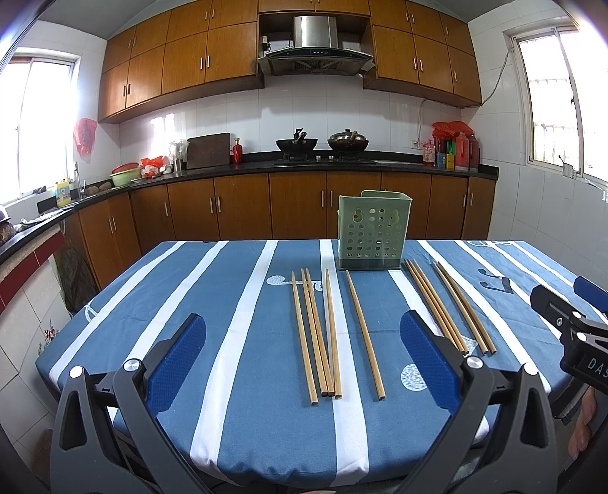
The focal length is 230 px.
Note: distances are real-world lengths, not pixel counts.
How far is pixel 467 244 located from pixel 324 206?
107.6 cm

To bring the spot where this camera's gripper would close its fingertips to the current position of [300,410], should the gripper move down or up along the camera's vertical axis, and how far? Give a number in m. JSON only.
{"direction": "down", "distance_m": 0.121}

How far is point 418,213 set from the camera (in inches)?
62.48

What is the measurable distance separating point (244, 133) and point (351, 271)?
6.063ft

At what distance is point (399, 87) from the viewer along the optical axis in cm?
154.1

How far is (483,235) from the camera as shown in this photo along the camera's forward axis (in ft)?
5.47

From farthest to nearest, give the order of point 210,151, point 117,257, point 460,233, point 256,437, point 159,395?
point 210,151 → point 460,233 → point 117,257 → point 256,437 → point 159,395

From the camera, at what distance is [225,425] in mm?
162

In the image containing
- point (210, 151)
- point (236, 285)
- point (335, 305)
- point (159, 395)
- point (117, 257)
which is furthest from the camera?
point (210, 151)

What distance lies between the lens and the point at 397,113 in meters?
1.80

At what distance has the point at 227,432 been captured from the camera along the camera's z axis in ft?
0.51

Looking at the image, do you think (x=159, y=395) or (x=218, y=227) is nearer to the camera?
(x=159, y=395)

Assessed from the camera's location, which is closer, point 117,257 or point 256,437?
point 256,437

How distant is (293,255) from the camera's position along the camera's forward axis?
508mm

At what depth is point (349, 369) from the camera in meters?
0.23

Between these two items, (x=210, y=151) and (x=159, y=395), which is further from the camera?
(x=210, y=151)

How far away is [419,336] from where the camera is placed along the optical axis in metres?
0.09

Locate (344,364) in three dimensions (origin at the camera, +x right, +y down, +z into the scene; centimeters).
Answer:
(4.6, 13.2, 23.6)

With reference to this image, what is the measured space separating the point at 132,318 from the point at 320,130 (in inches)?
77.81

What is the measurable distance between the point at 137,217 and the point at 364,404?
6.342 ft

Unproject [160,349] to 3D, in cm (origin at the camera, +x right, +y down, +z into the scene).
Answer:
(-5.7, 4.1, 7.5)

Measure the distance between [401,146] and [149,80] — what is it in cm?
233.9

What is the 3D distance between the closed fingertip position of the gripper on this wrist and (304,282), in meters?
0.27

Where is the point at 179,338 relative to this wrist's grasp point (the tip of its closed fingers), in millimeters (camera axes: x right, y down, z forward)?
(-53, 5, -46)

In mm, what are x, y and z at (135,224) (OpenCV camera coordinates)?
(-1345, -175, 1520)

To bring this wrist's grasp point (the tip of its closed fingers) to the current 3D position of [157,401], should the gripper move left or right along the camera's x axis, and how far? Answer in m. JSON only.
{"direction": "left", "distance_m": 0.052}

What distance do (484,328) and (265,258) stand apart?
16.98 inches
